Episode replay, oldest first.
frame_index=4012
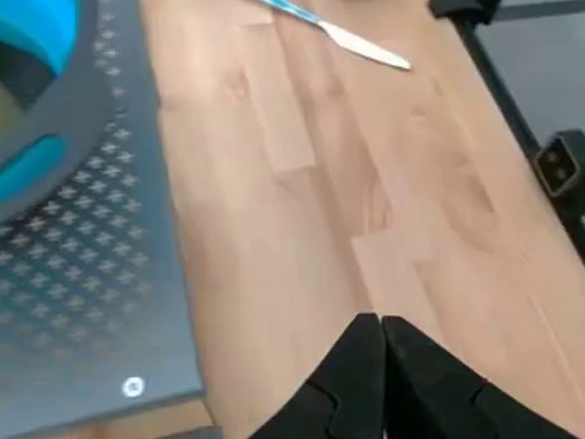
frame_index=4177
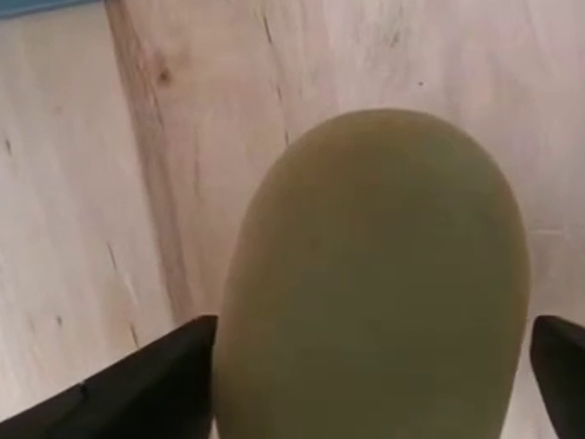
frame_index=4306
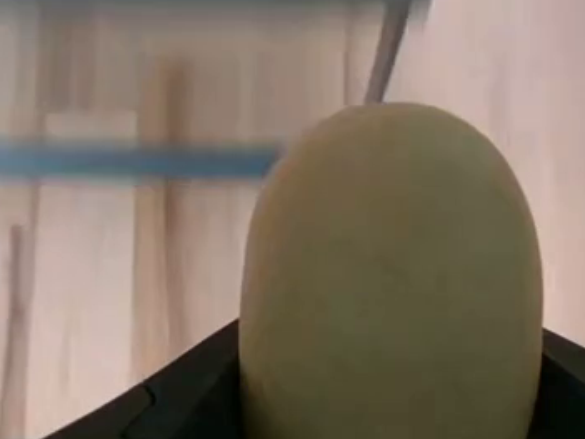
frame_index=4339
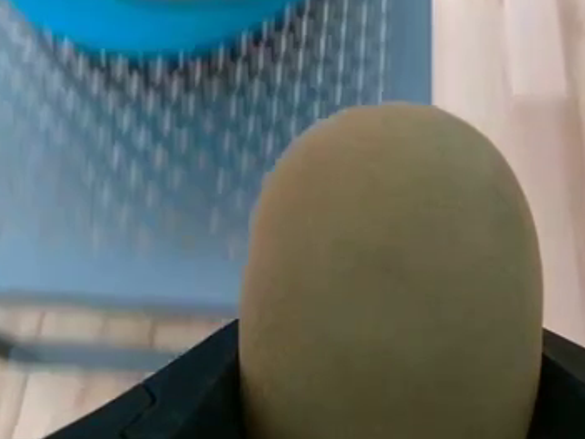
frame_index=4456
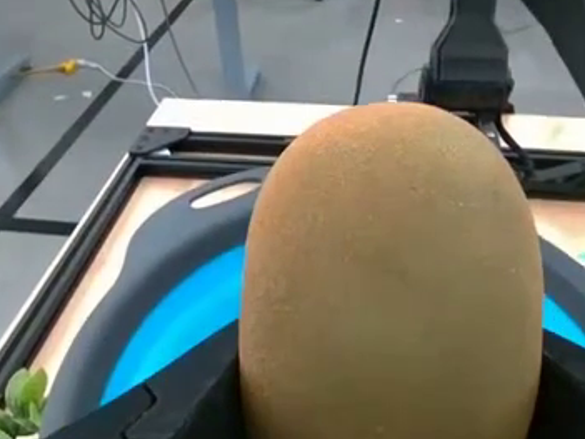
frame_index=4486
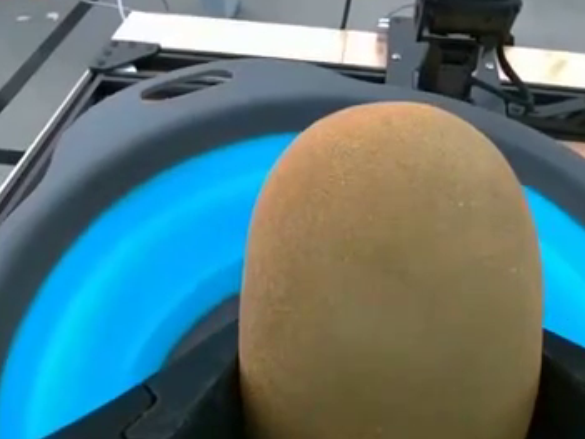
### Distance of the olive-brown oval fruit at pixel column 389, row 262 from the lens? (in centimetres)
~6.8 cm

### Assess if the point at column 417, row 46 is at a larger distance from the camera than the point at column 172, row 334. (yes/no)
yes

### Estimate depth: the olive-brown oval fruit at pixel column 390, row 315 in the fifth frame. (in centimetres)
~6.8 cm

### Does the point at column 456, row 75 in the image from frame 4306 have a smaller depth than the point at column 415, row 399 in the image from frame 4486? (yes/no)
no

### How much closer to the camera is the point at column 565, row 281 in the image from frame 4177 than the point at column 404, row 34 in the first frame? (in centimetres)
47.5 cm

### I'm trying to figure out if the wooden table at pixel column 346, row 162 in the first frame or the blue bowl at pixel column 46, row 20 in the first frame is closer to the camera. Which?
the blue bowl

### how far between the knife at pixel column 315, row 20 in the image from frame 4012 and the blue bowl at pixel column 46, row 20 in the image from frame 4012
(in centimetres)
~34.5 cm

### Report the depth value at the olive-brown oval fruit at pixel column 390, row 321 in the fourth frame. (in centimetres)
~7.2 cm

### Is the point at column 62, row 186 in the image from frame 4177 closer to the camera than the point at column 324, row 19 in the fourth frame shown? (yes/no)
yes

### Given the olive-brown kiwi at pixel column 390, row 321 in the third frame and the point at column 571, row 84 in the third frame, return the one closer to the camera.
the olive-brown kiwi at pixel column 390, row 321 in the third frame

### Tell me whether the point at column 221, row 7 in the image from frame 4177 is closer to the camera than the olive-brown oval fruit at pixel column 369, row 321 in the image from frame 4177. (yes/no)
no

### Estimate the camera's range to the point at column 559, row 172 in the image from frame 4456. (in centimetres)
~57.7 cm

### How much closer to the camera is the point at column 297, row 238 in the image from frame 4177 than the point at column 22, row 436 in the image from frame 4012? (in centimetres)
14.8 cm

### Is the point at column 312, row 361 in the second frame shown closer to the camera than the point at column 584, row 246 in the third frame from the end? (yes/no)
yes

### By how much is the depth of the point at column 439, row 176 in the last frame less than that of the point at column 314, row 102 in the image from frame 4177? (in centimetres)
4.5 cm

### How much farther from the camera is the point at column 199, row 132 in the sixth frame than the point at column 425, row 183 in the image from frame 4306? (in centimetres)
11.1 cm

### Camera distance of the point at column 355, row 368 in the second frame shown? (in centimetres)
~8.2 cm

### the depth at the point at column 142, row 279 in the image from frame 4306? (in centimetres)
~23.7 cm

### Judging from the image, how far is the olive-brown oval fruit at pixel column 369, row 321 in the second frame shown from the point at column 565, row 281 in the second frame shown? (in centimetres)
~5.6 cm

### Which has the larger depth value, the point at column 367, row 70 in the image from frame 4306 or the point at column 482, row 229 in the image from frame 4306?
the point at column 367, row 70 in the image from frame 4306

